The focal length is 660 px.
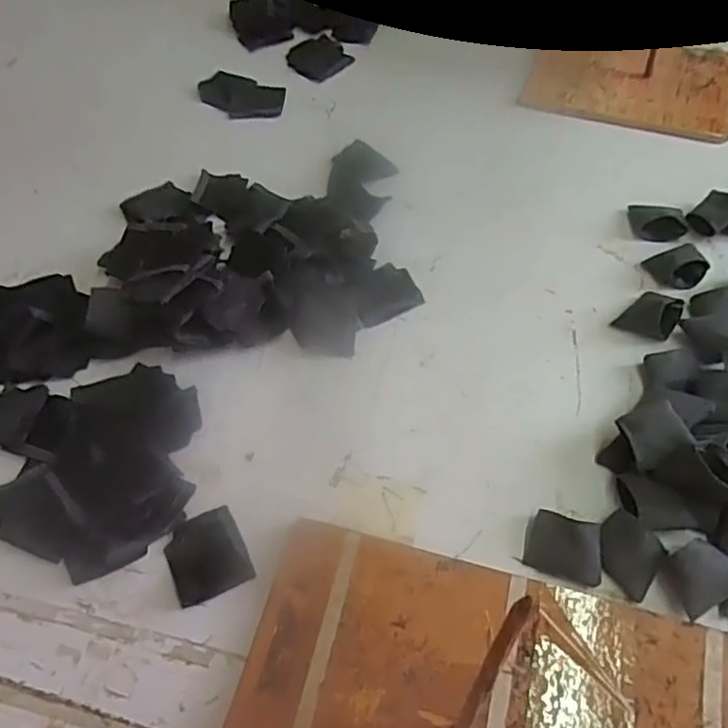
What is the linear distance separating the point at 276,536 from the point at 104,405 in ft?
0.527

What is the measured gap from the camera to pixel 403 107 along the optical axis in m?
0.660

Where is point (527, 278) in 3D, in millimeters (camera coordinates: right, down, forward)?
(132, -69, 534)

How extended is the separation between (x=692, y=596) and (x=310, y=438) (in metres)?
0.253

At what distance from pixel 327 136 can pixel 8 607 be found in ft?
1.561

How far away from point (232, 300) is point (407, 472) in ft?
0.582

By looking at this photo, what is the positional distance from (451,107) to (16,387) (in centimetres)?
47.0

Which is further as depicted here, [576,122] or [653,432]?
[576,122]

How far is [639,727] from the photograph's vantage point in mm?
346

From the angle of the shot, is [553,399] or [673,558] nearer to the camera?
[673,558]

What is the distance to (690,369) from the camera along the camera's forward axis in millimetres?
461

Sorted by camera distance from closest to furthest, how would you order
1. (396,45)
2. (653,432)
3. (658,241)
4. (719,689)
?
(719,689) < (653,432) < (658,241) < (396,45)

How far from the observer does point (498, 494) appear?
0.432m

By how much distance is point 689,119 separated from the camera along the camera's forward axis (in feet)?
2.042

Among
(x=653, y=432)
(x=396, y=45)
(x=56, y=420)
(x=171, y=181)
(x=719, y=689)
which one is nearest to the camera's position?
(x=719, y=689)

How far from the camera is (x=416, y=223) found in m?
0.562

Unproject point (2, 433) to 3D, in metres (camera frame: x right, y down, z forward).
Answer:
(-0.250, 0.048, 0.457)

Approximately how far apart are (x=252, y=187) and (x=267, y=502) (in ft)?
0.996

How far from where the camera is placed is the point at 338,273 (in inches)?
20.73

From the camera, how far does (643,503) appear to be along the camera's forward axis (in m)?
0.400

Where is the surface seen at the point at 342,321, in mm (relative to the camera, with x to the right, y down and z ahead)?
(-16, -33, 508)

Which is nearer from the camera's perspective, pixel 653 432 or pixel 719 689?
pixel 719 689

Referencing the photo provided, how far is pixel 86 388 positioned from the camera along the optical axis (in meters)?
0.481
